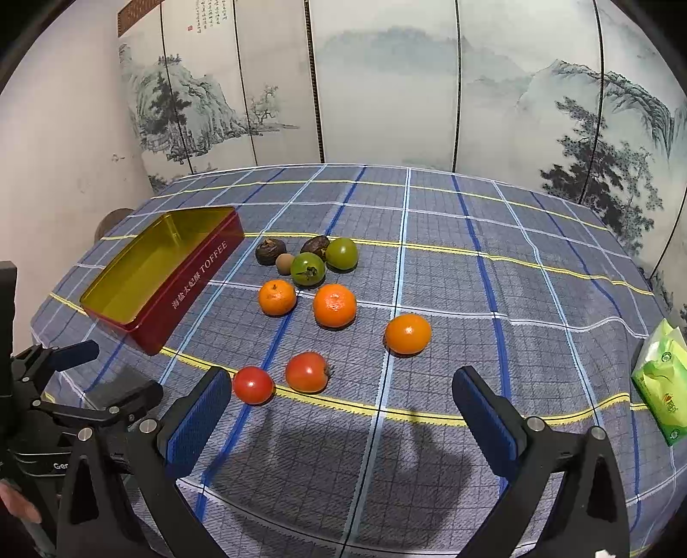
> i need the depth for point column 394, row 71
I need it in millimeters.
Depth: 625 millimeters.
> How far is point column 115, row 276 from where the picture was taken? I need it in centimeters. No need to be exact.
The camera is 30 centimeters from point column 115, row 276.
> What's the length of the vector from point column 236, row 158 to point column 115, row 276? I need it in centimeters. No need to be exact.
Looks like 116 centimeters.
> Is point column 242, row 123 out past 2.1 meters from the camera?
nope
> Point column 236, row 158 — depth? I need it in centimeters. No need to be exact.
121 centimeters or so.
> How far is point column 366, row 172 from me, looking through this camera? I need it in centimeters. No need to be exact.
I'd say 55 centimeters.
